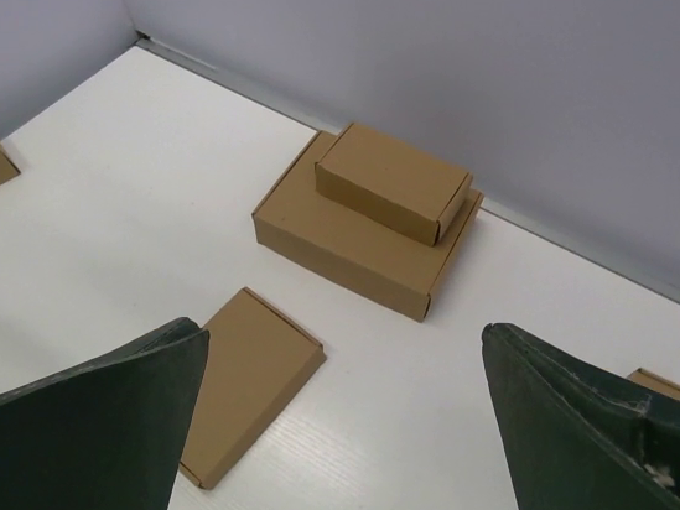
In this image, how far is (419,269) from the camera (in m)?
0.603

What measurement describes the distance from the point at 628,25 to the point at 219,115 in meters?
0.618

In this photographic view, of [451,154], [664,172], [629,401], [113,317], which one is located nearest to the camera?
[629,401]

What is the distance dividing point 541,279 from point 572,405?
2.038 ft

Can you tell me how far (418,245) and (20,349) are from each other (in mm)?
522

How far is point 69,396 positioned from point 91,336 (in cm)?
61.4

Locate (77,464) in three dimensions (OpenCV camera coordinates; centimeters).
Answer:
(-4.3, 3.5, 8.0)

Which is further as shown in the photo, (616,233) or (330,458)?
(616,233)

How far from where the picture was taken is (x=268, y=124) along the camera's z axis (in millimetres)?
834

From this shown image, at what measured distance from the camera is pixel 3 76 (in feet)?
2.724

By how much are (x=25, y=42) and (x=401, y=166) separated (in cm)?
69.3

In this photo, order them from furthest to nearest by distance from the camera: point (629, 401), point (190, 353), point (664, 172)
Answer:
point (664, 172)
point (190, 353)
point (629, 401)

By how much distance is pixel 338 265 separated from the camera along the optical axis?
0.633 metres

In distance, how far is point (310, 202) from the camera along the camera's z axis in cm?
66.1

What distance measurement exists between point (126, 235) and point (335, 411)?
397 mm

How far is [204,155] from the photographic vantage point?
2.615ft

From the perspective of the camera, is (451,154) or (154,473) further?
(451,154)

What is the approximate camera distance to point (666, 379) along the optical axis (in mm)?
555

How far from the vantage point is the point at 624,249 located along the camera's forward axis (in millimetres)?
684

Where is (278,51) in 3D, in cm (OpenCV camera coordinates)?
(-10.0, -33.1, 79.8)

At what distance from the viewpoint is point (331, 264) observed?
639mm

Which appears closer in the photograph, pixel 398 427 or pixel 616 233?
pixel 398 427

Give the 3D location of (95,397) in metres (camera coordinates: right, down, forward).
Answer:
(-0.043, 0.025, 0.086)
